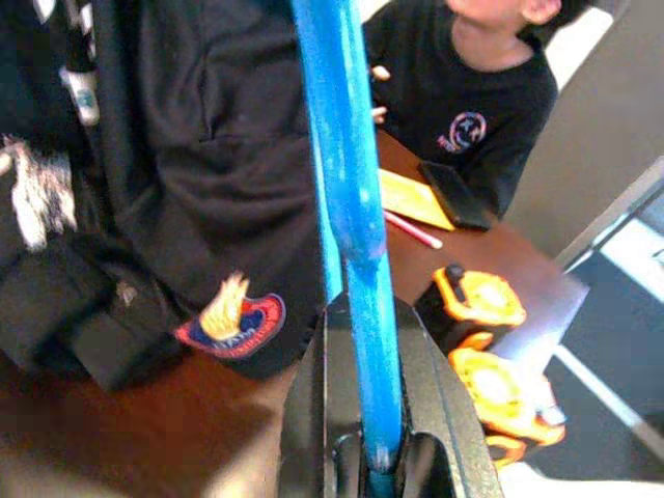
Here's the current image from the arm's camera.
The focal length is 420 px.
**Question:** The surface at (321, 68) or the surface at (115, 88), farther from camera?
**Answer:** surface at (115, 88)

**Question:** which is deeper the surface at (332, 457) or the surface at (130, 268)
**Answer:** surface at (130, 268)

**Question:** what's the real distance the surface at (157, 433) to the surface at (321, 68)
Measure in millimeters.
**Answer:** 308

